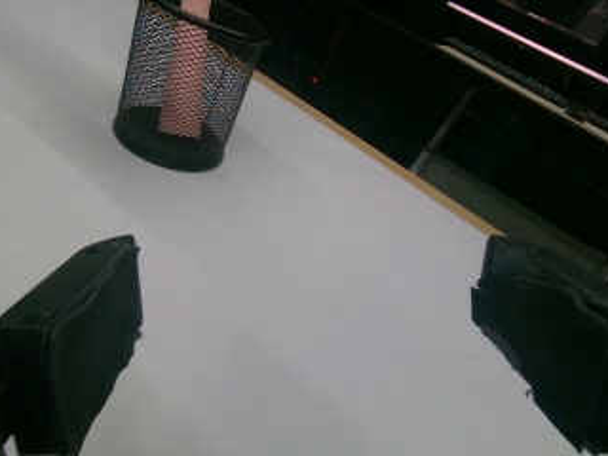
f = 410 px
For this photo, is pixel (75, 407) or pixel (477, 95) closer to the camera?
pixel (75, 407)
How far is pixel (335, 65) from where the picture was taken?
1.83 meters
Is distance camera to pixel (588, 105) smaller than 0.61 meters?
no
